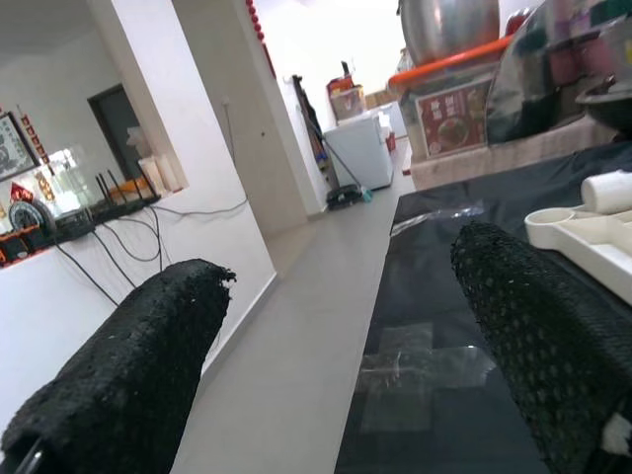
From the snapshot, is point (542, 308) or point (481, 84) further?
point (481, 84)

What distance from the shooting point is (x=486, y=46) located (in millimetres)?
1074

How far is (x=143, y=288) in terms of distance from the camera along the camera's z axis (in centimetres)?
7.8

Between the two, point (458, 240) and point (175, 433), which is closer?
point (175, 433)

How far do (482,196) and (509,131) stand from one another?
47.1 centimetres

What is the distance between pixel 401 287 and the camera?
1.806ft

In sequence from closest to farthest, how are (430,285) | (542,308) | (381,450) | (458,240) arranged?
(542,308)
(458,240)
(381,450)
(430,285)

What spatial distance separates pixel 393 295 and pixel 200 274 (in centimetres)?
47.5

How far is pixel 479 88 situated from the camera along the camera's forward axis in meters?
1.131

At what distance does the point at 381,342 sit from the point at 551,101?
40.24 inches

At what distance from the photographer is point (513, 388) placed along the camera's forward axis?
0.079 meters

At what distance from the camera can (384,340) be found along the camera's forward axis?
0.457 metres

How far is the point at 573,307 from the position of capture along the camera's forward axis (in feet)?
0.215

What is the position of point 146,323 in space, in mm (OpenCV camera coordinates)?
(-29, 15, 69)

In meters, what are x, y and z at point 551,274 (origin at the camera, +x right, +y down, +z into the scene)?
(0.043, 0.007, 0.074)

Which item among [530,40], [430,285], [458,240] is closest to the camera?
[458,240]

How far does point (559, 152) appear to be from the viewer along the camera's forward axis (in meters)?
1.088

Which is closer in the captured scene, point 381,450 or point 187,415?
point 187,415

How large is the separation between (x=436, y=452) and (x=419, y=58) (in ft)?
3.776

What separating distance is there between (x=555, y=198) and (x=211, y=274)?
69.2 cm

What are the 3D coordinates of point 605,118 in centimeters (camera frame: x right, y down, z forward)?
(63.2, -25.7, 87.2)

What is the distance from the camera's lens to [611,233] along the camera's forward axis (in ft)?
1.557

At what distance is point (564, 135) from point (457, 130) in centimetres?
27.6
